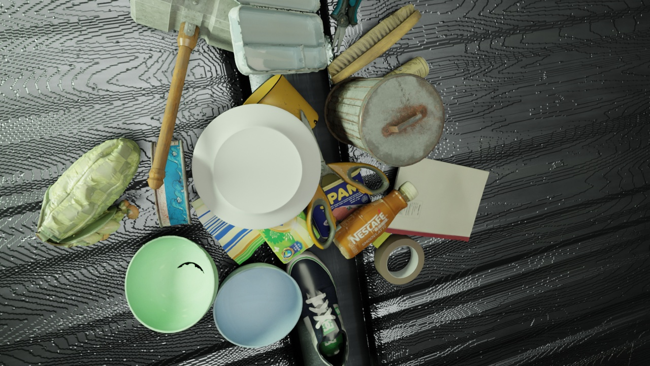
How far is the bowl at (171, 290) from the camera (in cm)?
75.8
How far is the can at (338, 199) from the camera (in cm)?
82.9
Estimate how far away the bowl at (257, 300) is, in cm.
81.6
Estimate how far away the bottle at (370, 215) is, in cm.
79.3
